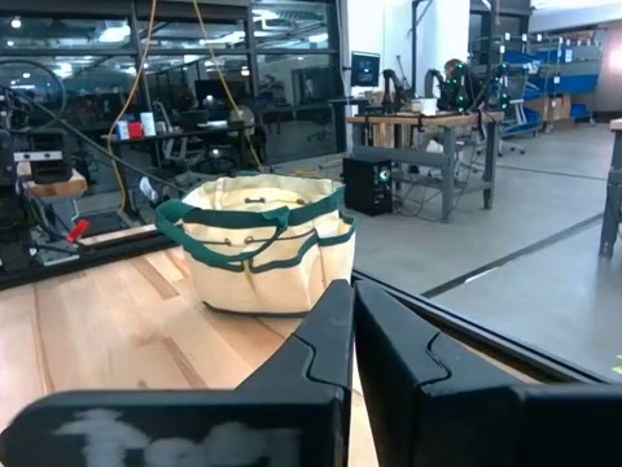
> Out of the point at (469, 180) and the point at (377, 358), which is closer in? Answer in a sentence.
Between the point at (469, 180) and the point at (377, 358), the one more in the foreground is the point at (377, 358).
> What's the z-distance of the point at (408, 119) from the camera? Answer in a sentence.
From the viewpoint of this photo, the point at (408, 119) is 3.3 meters away.
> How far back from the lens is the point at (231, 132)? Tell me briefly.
The point at (231, 132) is at a depth of 4.7 meters.
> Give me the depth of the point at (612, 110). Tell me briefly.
The scene depth at the point at (612, 110) is 4.6 meters.
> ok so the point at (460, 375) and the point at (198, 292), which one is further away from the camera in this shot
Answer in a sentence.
Of the pair the point at (460, 375) and the point at (198, 292), the one farther out is the point at (198, 292).
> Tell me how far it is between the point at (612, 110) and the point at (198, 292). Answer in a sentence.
The actual distance between the point at (612, 110) and the point at (198, 292) is close to 5.6 meters.
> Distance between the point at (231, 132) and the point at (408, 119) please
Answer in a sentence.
The Euclidean distance from the point at (231, 132) to the point at (408, 119) measures 2.1 meters.
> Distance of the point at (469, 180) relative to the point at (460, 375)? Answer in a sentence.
Measured in 3D, the distance from the point at (460, 375) to the point at (469, 180) is 3.8 meters.
